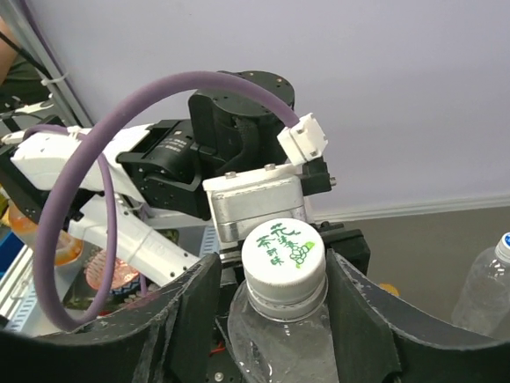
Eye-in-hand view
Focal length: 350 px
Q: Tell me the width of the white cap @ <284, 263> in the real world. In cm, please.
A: 2.7 cm
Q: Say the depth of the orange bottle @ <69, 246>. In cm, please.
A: 74.5 cm
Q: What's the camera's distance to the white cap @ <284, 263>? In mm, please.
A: 116 mm
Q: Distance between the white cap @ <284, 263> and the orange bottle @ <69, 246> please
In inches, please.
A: 30.8 in
